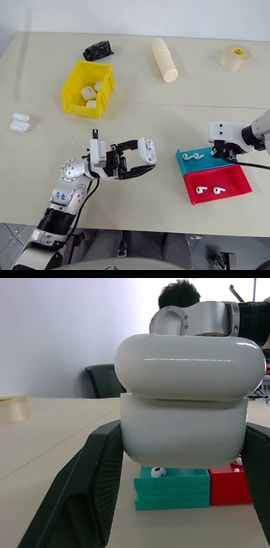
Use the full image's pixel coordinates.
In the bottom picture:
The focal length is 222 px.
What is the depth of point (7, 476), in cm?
29.8
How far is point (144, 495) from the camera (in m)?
0.22
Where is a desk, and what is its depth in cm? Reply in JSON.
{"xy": [49, 446], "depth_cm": 39.3}
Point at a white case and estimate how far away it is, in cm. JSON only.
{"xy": [185, 396], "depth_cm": 7.9}
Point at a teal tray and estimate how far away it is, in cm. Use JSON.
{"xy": [172, 489], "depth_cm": 21.4}
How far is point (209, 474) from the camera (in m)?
0.22
